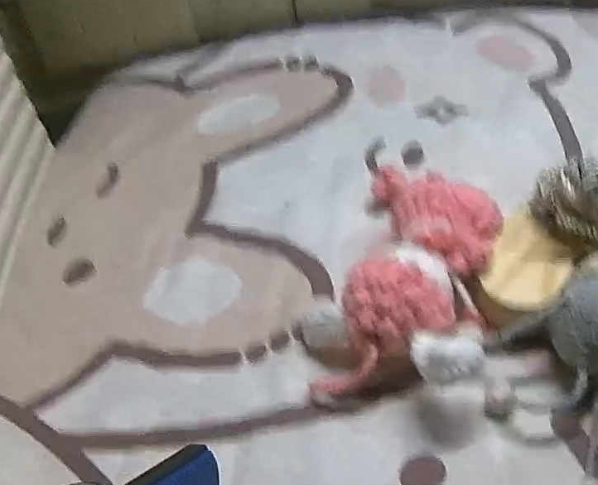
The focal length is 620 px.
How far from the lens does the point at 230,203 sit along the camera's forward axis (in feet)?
1.342

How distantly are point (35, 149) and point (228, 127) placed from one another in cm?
17.0

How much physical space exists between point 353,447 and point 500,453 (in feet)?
0.228

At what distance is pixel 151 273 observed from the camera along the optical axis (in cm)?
38.4

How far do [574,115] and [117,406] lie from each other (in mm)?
363

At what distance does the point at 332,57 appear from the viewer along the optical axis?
19.70 inches

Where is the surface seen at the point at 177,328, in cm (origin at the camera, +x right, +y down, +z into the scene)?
(-7.1, 4.8, 35.1)

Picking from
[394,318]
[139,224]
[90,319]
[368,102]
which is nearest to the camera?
[394,318]

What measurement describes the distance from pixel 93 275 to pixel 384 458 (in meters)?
0.229

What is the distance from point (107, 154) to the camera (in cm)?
48.0

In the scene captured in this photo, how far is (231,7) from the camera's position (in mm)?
538

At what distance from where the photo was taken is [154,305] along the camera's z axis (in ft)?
1.201

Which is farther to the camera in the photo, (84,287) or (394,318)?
(84,287)

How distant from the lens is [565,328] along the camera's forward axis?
0.262 m

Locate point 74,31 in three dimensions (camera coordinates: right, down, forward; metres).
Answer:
(-0.220, -0.203, 0.544)

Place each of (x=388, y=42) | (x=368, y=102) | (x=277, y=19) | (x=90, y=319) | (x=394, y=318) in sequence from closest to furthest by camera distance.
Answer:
(x=394, y=318)
(x=90, y=319)
(x=368, y=102)
(x=388, y=42)
(x=277, y=19)

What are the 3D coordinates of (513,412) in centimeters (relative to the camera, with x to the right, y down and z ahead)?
(10.1, 8.1, 27.3)

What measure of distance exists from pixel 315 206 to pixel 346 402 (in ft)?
0.458

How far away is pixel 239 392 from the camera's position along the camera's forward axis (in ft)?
1.027

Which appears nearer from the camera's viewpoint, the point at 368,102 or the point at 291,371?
the point at 291,371

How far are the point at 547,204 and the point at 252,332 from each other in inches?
6.82

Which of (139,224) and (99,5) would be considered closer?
(139,224)

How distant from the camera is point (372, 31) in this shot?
1.697 feet
